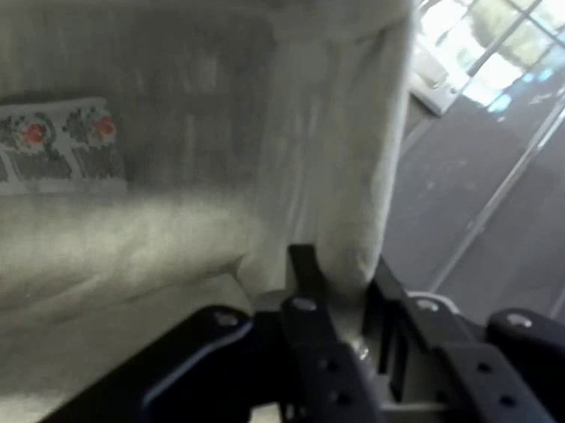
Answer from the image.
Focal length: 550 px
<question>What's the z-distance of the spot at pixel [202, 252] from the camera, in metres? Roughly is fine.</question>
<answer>I'd estimate 0.23 m.</answer>
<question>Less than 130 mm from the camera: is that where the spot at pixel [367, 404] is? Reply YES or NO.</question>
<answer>YES</answer>
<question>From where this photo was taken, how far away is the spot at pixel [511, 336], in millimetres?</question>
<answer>It's 119 mm away.</answer>
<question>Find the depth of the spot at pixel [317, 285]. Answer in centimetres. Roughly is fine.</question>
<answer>I'd estimate 14 cm.</answer>
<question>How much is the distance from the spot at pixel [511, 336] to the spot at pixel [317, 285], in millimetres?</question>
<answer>It comes to 46 mm.</answer>
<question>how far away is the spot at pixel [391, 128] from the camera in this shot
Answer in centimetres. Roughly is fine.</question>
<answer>It's roughly 13 cm from the lens.</answer>
